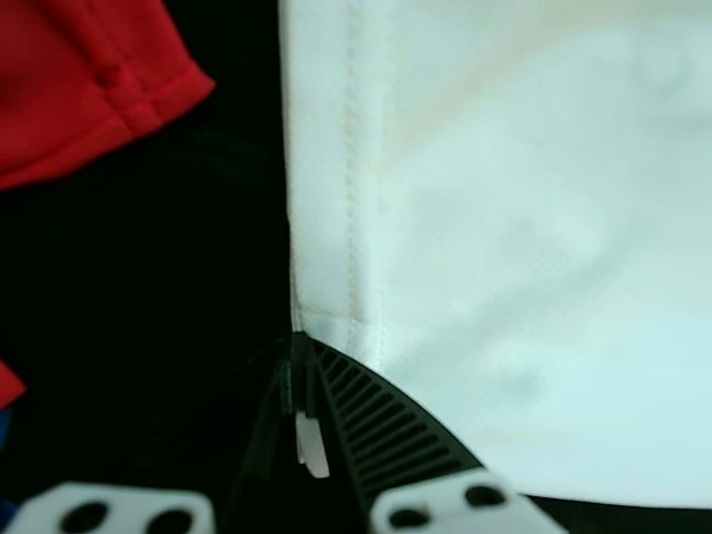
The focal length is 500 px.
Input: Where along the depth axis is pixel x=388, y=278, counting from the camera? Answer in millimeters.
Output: 137
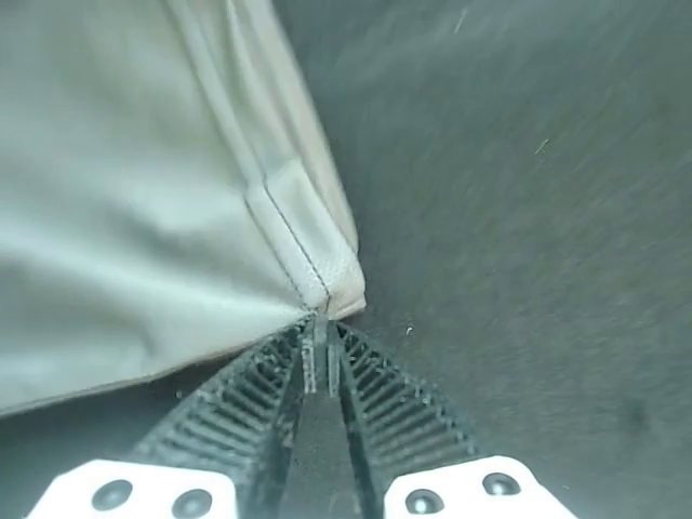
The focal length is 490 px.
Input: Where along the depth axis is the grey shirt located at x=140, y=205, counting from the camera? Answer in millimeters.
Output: 142
